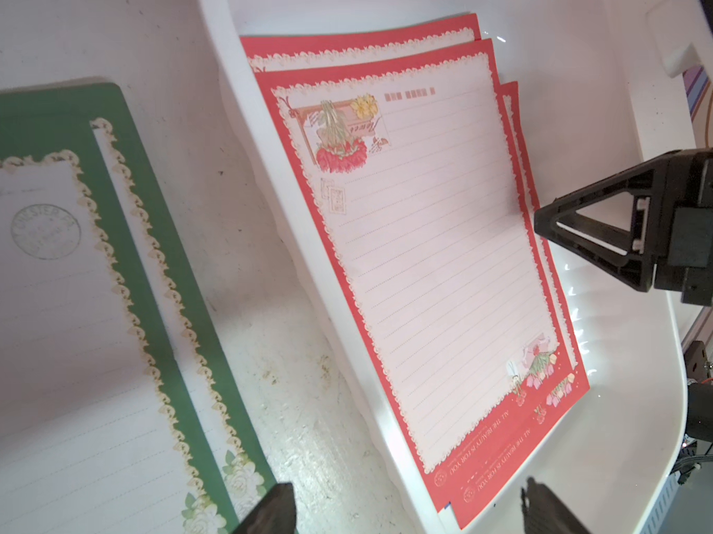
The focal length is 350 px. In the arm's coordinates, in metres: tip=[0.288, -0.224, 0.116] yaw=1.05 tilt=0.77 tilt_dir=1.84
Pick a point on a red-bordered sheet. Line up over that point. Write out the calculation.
Red-bordered sheet: at (361, 120)
Going straight down, the gripper lands at: (296, 421)
Offset right in the picture ≈ 0.033 m
Offset up in the picture ≈ 0.156 m
Picture right, in the arm's axes = (cos(yaw), sin(yaw)) = (cos(1.05), sin(1.05)) = (0.498, 0.867)
Picture up, in the arm's axes = (-sin(yaw), cos(yaw)) = (-0.867, 0.498)
Move = offset right × picture right + offset up × picture up = 0.033 × (0.498, 0.867) + 0.156 × (-0.867, 0.498) = (-0.119, 0.106) m
Goal = tip + move = (0.288, -0.224) + (-0.119, 0.106) = (0.169, -0.118) m
Length of the move = √((-0.119)² + 0.106²) = 0.159 m
Lined up before the move (within 0.02 m)? 0.159 ≥ 0.02, so no
